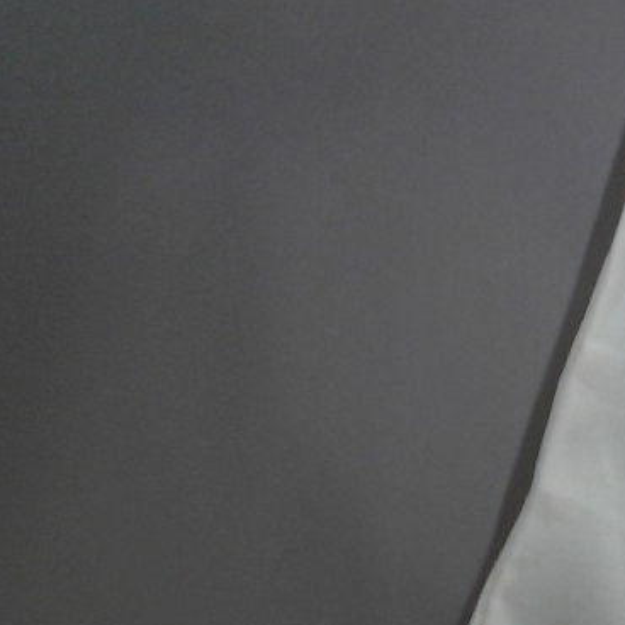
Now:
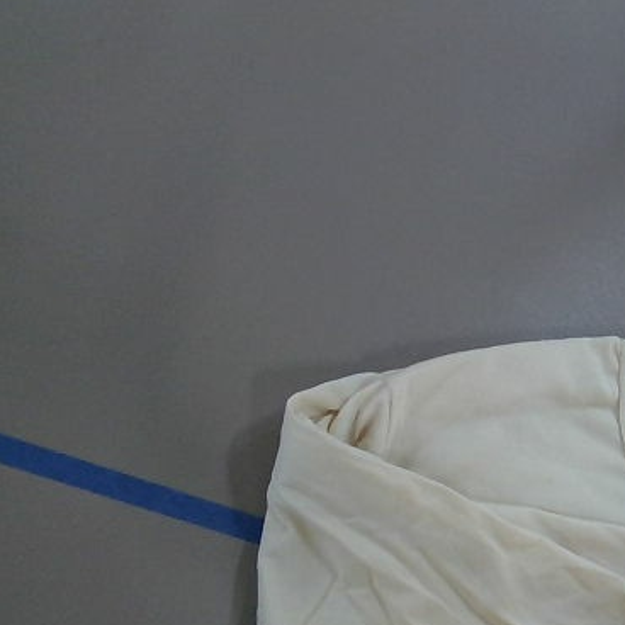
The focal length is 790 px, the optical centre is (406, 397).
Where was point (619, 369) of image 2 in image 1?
out of view
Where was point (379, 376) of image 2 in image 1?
out of view
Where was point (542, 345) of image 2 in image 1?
out of view
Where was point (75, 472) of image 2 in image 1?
out of view
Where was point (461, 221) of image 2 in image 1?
out of view
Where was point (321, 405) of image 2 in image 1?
out of view
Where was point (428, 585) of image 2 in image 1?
out of view
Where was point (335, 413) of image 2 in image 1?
out of view
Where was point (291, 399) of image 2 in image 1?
out of view
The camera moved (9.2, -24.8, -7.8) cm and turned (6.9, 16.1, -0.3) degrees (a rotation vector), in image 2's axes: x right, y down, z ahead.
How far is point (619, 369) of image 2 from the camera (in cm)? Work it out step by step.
In image 1: out of view, so can't triangulate
Estimated depth ~ 36.8 cm
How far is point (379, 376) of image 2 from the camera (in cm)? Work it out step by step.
In image 1: out of view, so can't triangulate
Estimated depth ~ 33.3 cm
